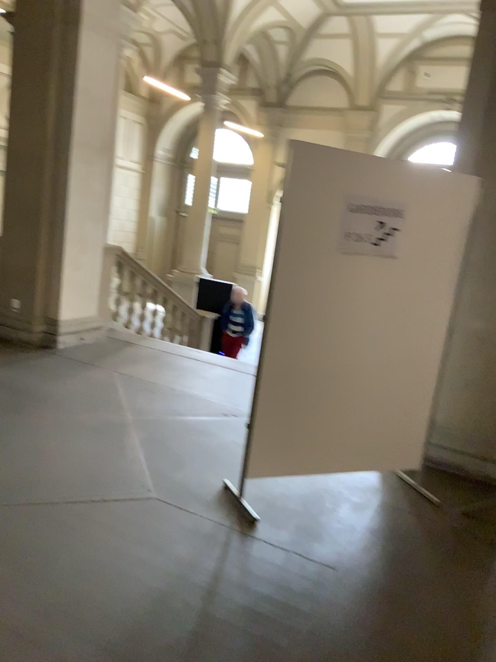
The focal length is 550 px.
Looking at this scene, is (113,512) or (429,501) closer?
(113,512)

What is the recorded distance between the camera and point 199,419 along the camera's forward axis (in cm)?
425

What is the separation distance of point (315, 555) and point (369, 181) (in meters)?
1.91

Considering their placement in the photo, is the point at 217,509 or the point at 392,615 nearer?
the point at 392,615

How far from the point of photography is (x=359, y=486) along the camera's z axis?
3.42 metres

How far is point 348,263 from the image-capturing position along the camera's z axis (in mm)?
2963

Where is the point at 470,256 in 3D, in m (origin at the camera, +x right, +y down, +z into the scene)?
(1.47, -0.49, 3.67)

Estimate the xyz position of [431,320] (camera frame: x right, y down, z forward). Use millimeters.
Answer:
(1071, -49, 3240)

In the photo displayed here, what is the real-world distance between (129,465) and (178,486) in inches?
14.4

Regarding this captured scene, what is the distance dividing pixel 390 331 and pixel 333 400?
0.52m

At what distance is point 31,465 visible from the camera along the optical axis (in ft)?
10.3

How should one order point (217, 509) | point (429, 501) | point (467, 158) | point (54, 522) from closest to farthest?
point (54, 522) < point (217, 509) < point (429, 501) < point (467, 158)

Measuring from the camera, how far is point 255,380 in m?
2.91

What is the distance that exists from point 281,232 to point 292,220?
8 cm

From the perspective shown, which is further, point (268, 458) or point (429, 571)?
point (268, 458)

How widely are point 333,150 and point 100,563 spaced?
7.32ft

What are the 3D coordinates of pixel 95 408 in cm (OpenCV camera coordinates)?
(-116, 60, 415)

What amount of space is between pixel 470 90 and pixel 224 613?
142 inches

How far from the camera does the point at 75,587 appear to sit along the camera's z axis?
221 centimetres

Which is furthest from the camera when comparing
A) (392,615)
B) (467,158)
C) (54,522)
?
(467,158)

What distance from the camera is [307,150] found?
9.09ft

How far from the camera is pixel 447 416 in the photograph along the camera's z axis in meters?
3.93

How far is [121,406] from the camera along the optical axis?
4.28 meters
